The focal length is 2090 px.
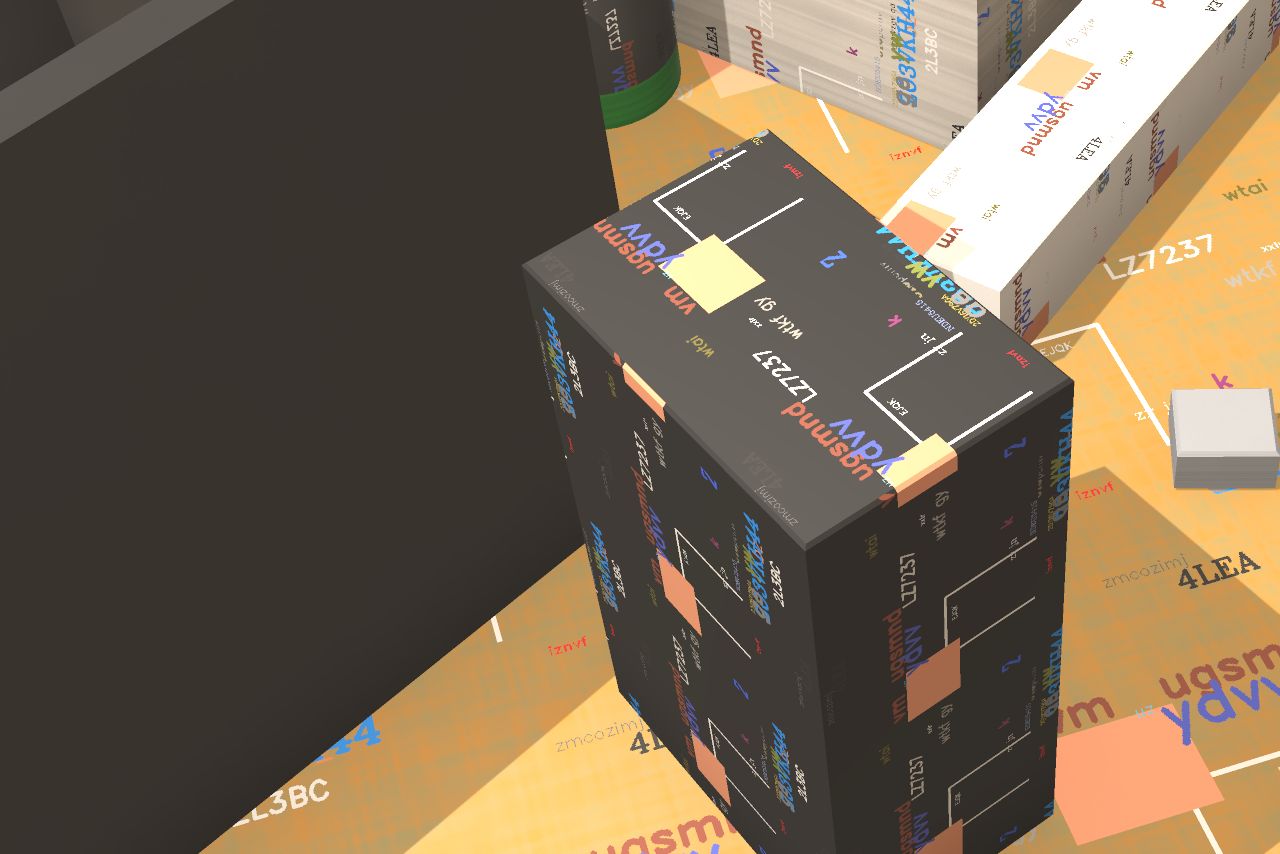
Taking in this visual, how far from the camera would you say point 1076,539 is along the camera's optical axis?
1.871 feet

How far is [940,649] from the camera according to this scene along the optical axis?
1.412 ft

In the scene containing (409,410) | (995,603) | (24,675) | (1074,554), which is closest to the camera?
(995,603)

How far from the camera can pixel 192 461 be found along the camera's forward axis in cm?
46.4

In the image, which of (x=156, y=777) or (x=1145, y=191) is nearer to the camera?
(x=156, y=777)

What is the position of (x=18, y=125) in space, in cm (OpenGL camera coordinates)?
(-11.6, 5.6, -38.9)

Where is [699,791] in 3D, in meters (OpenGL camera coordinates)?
(0.015, -0.093, -0.532)

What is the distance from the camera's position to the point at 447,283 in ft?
1.619

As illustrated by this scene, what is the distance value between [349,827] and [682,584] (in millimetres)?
137

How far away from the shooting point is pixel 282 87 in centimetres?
42.7

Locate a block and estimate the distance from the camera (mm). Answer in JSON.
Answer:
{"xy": [1223, 438], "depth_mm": 567}

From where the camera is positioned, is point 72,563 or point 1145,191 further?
point 1145,191

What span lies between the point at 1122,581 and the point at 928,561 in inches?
6.71

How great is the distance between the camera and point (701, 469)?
40.5 centimetres

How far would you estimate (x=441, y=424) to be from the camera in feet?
1.701

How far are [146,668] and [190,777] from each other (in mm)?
44

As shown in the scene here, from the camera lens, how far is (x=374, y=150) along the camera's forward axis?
1.491 feet

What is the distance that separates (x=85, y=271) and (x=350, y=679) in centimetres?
16.6
